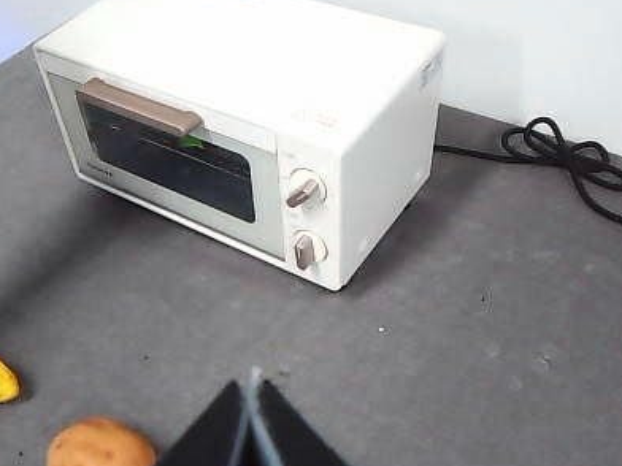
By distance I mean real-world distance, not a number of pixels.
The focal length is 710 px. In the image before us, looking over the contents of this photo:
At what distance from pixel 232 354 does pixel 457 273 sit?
0.822ft

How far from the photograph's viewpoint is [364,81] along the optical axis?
65.1 cm

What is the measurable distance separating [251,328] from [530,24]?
18.27 inches

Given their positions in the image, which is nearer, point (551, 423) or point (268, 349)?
point (551, 423)

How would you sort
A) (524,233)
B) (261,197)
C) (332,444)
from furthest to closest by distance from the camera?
(524,233) > (261,197) > (332,444)

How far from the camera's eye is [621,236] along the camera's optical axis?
79.3 centimetres

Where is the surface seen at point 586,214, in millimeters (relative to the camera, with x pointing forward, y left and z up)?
(818, -301, 19)

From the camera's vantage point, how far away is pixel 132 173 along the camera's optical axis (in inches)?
30.24

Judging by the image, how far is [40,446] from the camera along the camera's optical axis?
2.005ft

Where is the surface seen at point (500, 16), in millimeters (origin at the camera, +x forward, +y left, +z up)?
(844, -213, 245)

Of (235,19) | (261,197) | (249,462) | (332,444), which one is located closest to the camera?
(249,462)

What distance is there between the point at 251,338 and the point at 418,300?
0.567ft

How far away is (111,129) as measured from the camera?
28.94 inches

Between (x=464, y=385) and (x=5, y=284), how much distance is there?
1.577 feet

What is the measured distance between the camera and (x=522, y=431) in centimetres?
62.6

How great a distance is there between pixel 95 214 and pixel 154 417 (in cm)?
28.8

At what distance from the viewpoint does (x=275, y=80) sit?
65.5cm

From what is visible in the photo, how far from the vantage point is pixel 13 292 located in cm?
73.6

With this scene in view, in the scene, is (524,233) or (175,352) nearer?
(175,352)

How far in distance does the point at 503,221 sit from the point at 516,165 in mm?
100

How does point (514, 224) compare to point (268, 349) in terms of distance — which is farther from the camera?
point (514, 224)

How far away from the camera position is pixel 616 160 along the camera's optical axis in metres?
0.884

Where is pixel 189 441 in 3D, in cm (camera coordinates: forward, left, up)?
(10.0, 1.7, -3.0)
